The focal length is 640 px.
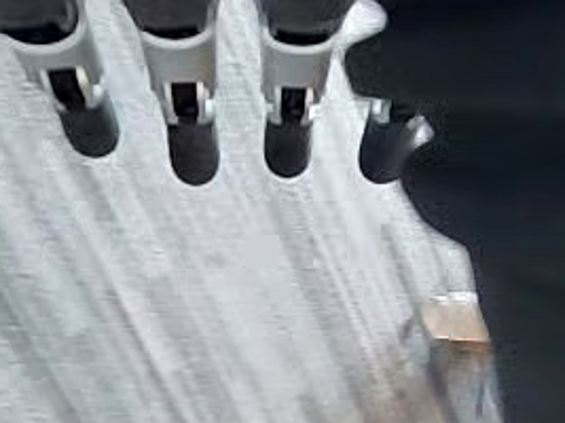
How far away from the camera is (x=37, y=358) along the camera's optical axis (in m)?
0.583

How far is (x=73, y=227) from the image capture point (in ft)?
1.992

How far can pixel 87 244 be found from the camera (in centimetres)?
61.5

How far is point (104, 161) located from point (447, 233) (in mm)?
596

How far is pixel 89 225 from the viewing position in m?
0.617

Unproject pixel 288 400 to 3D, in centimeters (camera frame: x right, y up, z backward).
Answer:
(0.8, -22.3, -74.3)

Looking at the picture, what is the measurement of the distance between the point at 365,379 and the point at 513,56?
0.796 m

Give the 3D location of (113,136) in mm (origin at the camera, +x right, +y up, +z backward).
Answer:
(-47, 21, -177)

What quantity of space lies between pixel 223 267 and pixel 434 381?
372 mm

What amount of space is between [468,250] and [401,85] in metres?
0.017

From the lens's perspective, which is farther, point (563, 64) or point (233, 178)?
point (233, 178)

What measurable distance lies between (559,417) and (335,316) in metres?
0.738

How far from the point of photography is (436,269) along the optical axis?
34.95 inches

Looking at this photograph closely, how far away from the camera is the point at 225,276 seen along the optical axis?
70.2 cm

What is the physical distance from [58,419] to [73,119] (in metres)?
0.509

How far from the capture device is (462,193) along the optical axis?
0.194ft

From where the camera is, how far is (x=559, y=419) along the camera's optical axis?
56mm

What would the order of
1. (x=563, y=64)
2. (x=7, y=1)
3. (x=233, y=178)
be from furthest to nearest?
1. (x=233, y=178)
2. (x=7, y=1)
3. (x=563, y=64)

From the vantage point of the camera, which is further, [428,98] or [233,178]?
[233,178]

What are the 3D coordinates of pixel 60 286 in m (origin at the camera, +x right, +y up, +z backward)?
(-0.210, -0.071, -0.598)

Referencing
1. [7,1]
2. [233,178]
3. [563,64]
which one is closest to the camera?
[563,64]

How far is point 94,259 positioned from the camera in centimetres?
61.8

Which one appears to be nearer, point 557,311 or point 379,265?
point 557,311
